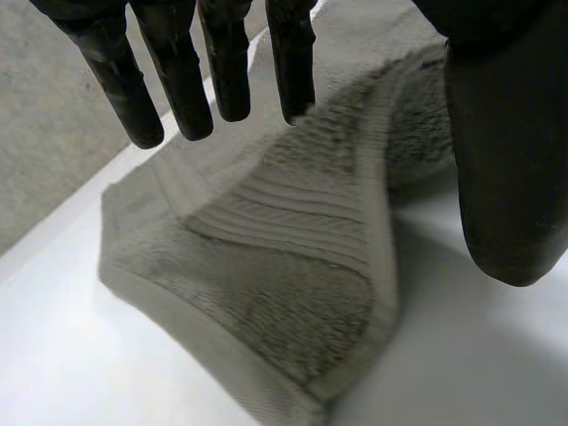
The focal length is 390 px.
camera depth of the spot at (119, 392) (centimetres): 20.5
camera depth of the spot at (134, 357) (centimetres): 21.9
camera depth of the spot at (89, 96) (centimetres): 59.0
